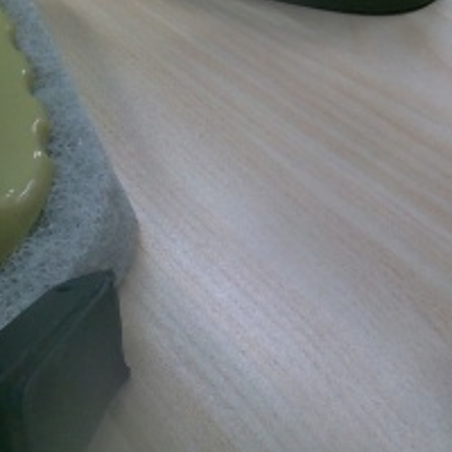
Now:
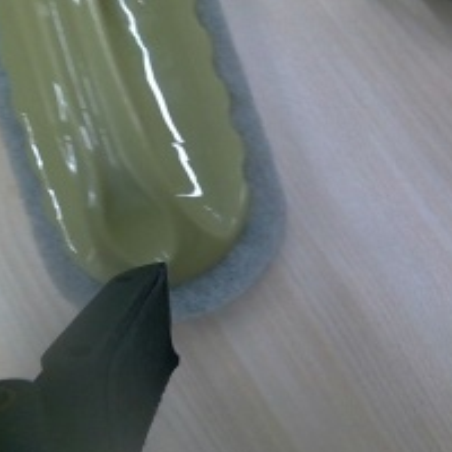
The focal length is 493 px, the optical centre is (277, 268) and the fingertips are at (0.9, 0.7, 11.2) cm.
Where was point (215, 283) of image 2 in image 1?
out of view
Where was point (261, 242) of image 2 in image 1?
[67, 232]
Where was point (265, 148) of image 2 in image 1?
[79, 118]
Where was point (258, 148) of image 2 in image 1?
[69, 116]
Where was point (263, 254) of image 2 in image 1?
[70, 248]
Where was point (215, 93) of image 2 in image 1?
[9, 61]
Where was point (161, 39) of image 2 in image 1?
out of view
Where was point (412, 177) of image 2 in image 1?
[309, 167]
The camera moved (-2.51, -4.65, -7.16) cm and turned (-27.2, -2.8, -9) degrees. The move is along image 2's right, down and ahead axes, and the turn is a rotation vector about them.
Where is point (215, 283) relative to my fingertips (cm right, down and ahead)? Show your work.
Same point in image 1: out of view, so can't triangulate
Depth by eye ≈ 15.0 cm
Right of the camera = (x - centre x) × depth / focal length = (215 - 277) × 15.0 / 493 = -1.9 cm
Down from the camera = (y - centre y) × depth / focal length = (283 - 268) × 15.0 / 493 = 0.5 cm
Offset = (right, down, depth) - fingertips = (-1.9, 0.5, 15.0) - (0.9, 0.7, 11.2) = (-2.8, -0.2, 3.8) cm
Is that point where the fingertips would close? no
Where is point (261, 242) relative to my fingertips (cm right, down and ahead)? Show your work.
Same point in image 1: (67, 232)
Lens distortion: small
Corrected for the turn = (67, 232) rotated by (27.2, 2.8, 9) degrees = (90, -67)
Disparity in y = -67 - 242 = -309 px
Pixels from centre = -67 - 268 = -335 px
Depth = (focal length × move down - pixels from centre × move ahead) / disparity = (493 × (-4.65) - (-335) × (-7.16)) / (-309) = (-2292.45 - 2398.6) / (-309) = -4691.05 / (-309) = 15.2 cm
Right of the camera = (x - centre x) × depth / focal length = (261 - 277) × 15.2 / 493 = -0.5 cm
Down from the camera = (y - centre y) × depth / focal length = (242 - 268) × 15.2 / 493 = -0.8 cm
Offset = (right, down, depth) - fingertips = (-0.5, -0.8, 15.2) - (0.9, 0.7, 11.2) = (-1.4, -1.5, 4.0) cm
Is that point where the fingertips would close? no
